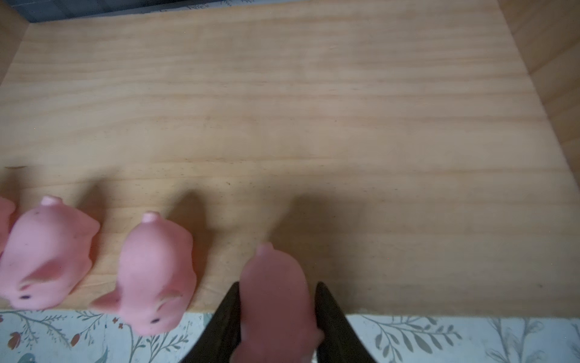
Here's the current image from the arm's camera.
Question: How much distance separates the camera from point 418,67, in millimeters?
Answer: about 134 mm

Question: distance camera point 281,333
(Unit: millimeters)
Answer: about 72 mm

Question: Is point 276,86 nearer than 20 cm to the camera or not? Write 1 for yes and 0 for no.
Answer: 1

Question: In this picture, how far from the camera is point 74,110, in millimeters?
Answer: about 143 mm

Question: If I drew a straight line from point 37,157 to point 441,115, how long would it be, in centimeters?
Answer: about 25.9 cm

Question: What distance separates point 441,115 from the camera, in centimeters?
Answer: about 12.4 cm

